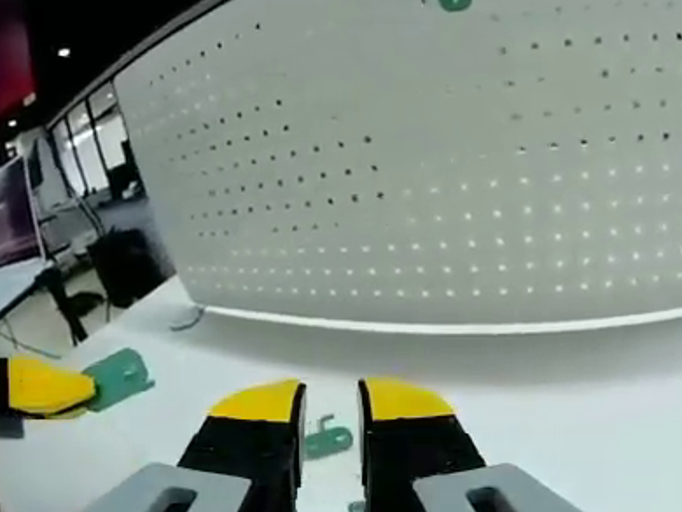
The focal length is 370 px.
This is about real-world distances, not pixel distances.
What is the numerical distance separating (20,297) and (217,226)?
48.5 cm

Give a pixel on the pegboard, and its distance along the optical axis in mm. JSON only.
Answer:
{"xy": [501, 144], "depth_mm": 258}

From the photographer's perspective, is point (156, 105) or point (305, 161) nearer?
point (305, 161)

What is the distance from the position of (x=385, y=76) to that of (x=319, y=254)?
19.3 cm

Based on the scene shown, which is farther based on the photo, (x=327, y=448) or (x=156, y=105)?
(x=156, y=105)

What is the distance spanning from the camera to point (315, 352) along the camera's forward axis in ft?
1.292

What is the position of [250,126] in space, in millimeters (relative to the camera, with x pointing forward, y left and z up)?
(345, 90, 128)

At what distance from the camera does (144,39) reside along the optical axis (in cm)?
355.6

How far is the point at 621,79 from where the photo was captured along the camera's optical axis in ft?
0.626

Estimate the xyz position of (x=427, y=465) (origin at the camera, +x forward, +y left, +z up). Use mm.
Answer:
(71, -19, -47)

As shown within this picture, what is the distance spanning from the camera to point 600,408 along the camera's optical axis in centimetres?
21.6

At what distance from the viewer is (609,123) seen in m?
0.211

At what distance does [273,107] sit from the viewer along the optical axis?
0.325 meters

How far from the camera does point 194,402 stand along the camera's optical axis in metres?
0.350

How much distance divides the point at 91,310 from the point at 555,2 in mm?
3380

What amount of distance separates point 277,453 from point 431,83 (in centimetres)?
27.0

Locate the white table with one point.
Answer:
(675, 422)

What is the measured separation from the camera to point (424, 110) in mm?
271

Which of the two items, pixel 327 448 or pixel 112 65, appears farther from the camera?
pixel 112 65
